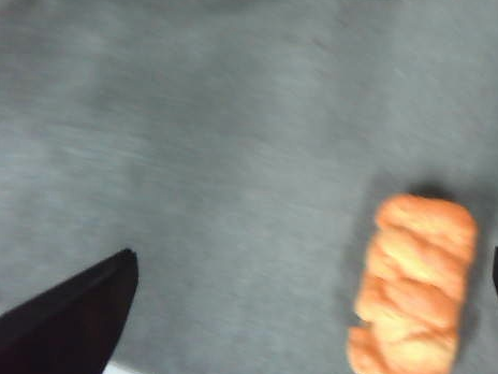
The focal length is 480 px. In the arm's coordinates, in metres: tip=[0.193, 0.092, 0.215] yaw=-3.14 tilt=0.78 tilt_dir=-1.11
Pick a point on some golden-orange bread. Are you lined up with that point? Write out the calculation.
Golden-orange bread: at (421, 250)
Going straight down, the gripper lands at: (427, 286)
Error right in the picture ~ -0.002 m
Error up in the picture ~ 0.019 m
Picture right, in the arm's axes = (cos(yaw), sin(yaw)) = (cos(-3.14), sin(-3.14)) = (-1.000, -0.002)
Picture up, in the arm's axes = (-sin(yaw), cos(yaw)) = (0.002, -1.000)
Move = error right * picture right + error up * picture up = -0.002 * (-1.000, -0.002) + 0.019 * (0.002, -1.000) = (0.002, -0.019) m
Goal = tip + move = (0.193, 0.092) + (0.002, -0.019) = (0.195, 0.073) m
Length of the move = sqrt(0.002**2 + (-0.019)**2) = 0.019 m
Lined up (within 0.02 m)? 0.019 < 0.02, so yes
